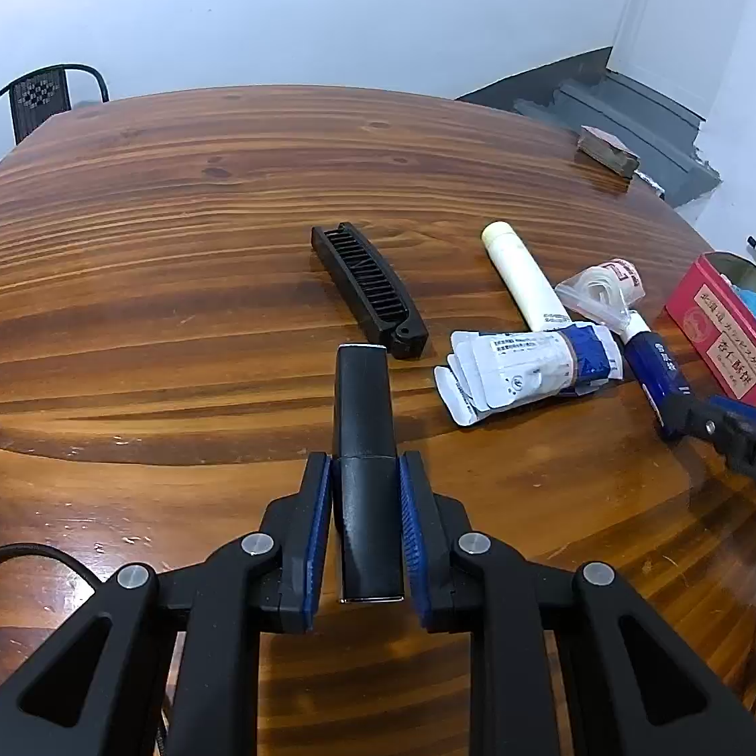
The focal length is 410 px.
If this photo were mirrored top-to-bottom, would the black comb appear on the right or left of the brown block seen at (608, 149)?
Left.

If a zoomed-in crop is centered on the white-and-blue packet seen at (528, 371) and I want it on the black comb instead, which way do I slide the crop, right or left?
Left.

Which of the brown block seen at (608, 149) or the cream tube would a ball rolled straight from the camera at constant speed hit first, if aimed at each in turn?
The cream tube.

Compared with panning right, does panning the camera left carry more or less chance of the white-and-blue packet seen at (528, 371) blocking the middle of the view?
Less.

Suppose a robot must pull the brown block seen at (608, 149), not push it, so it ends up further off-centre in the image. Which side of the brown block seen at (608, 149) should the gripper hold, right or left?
Right.

